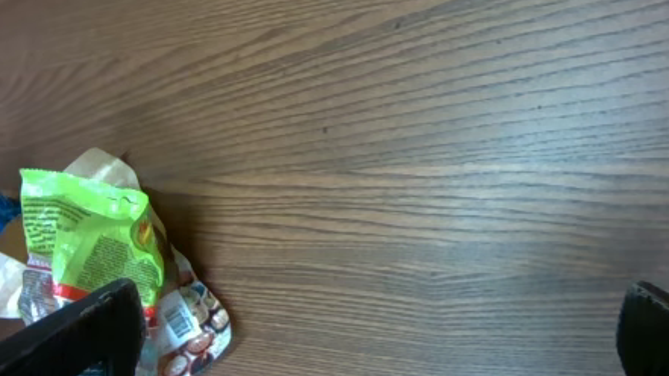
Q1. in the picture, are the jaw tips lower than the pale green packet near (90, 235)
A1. Yes.

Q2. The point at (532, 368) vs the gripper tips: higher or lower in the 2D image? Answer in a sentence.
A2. The point at (532, 368) is lower in the 2D image.

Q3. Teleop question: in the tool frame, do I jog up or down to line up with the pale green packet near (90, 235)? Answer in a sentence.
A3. It's down in the gripper's frame.

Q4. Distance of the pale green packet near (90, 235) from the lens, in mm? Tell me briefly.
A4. About 354 mm.

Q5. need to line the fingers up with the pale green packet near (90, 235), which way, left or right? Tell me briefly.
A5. left

